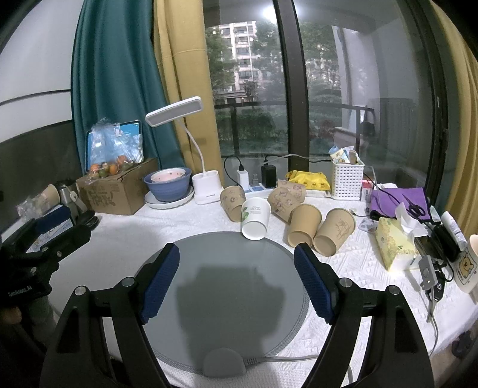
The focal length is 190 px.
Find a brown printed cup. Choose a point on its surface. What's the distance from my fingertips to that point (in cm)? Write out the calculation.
Where the fingertips would meet: at (238, 246), depth ≈ 12.9 cm
Brown printed cup: at (232, 203), depth ≈ 45.6 cm
Forward = object depth - fingertip depth = 45.6 - 12.9 = 32.7 cm
Right of the fingertips ≈ -1.1 cm
Down from the fingertips ≈ -1.7 cm
Straight-line distance = √(forward² + right² + down²) = √(32.7² + (-1.1)² + (-1.7)²) = 32.8 cm
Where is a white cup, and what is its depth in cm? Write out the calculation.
Location: (254, 218)
Edge pixels: (241, 218), (269, 219)
Span in the image = √((269 - 241)² + (219 - 218)²) = 28 px
Real span ≈ 5.9 cm
Depth = focal length × real span / span in the image = 190 × 5.9 / 28 = 40.0 cm
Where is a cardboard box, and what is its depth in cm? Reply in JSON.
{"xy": [116, 188], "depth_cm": 47.6}
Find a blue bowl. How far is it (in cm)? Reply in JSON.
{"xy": [169, 184], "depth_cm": 52.6}
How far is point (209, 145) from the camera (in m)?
0.580
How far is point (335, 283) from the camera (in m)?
0.071
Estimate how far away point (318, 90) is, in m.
0.550
